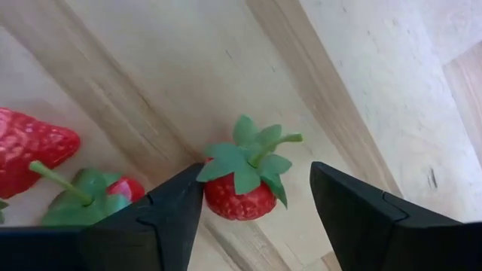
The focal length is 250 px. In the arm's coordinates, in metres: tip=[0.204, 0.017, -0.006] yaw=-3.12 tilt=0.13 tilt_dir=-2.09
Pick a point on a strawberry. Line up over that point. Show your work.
Strawberry: pixel (241, 189)
Where the gripper would land: (263, 177)
Error right in the image ~ -0.010 m
Error up in the image ~ -0.001 m
Image right, in the arm's axes = (cos(yaw), sin(yaw)) = (cos(-3.12), sin(-3.12)) = (-1.000, -0.022)
Image up, in the arm's axes = (-sin(yaw), cos(yaw)) = (0.022, -1.000)
Move = error right * image right + error up * image up = -0.010 * (-1.000, -0.022) + (-0.001) * (0.022, -1.000) = (0.010, 0.001) m
Goal = tip + move = (0.204, 0.017) + (0.010, 0.001) = (0.214, 0.018) m
Length of the move = sqrt(0.010**2 + 0.001**2) = 0.010 m
Lined up before the move (within 0.02 m)? 0.010 < 0.02, so yes
